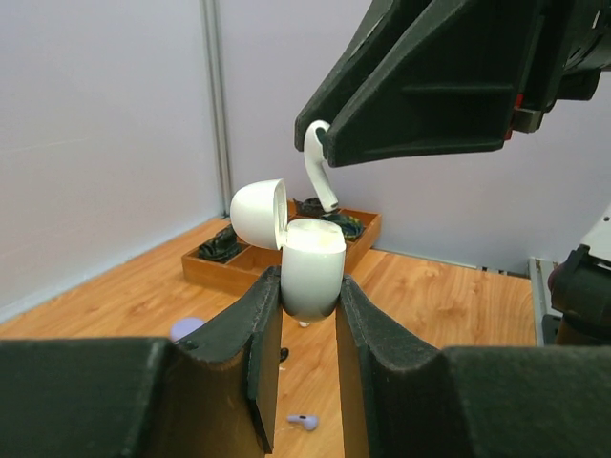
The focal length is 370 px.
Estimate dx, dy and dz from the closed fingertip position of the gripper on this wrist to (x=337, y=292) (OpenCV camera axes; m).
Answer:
(0.009, 0.001, -0.029)

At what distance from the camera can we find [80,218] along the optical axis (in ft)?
2.169

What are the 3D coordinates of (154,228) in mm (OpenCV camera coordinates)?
(-346, -9, 817)

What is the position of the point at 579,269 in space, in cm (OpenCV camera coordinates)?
(29.1, 4.0, 40.1)

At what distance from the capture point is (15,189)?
0.561 metres

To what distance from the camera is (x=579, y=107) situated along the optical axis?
618 millimetres

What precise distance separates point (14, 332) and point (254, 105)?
640mm

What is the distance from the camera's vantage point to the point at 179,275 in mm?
677

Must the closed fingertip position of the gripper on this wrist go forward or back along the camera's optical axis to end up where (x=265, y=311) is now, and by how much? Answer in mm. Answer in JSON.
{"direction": "back", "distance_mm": 50}

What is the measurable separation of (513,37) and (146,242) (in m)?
0.799

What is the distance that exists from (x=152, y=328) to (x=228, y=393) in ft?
1.768

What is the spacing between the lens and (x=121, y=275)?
2.225ft

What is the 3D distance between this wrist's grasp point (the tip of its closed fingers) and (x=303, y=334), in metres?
0.394

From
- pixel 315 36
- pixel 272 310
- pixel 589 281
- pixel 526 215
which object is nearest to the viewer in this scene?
pixel 272 310

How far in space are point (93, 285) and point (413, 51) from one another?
0.685m

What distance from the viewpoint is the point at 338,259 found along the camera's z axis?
0.114m

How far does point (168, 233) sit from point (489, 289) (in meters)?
0.676

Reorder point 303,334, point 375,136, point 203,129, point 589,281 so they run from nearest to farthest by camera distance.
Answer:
point 375,136
point 589,281
point 303,334
point 203,129

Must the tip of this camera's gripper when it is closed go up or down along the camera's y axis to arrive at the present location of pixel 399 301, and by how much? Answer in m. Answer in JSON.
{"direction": "down", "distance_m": 0.091}

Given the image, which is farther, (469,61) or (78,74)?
(78,74)

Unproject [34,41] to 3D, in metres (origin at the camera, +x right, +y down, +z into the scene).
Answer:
(-0.413, -0.285, 0.550)

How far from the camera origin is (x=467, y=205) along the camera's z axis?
755 millimetres

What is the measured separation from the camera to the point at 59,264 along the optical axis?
0.642m

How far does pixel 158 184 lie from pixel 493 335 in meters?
0.700

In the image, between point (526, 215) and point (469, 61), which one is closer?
point (469, 61)

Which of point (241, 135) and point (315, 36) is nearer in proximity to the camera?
point (315, 36)

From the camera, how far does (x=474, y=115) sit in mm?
151
